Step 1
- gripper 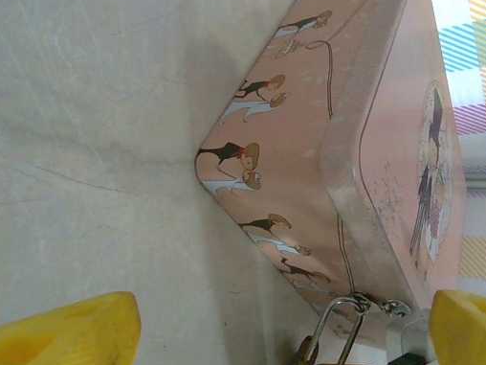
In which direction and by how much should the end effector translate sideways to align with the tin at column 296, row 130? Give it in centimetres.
Right 0.6cm.
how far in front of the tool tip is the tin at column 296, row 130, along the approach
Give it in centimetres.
8.5cm.
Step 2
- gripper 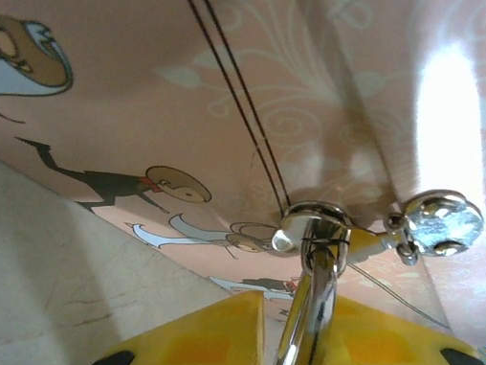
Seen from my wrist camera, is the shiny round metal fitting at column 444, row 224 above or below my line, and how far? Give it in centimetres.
Up 3.4cm.
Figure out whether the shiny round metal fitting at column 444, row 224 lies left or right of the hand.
Right.
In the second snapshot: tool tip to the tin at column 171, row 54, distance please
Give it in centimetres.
6.9cm.
